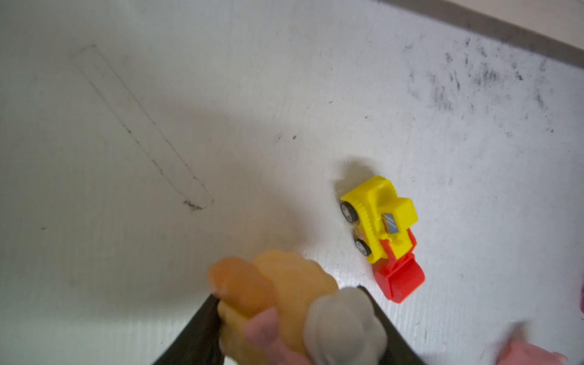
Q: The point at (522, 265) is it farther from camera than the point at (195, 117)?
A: yes
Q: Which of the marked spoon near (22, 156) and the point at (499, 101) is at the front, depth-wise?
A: can't see any marked spoon
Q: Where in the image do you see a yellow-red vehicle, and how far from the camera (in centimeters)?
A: (382, 231), 11.2 cm
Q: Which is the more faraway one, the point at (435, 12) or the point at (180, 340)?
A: point at (435, 12)
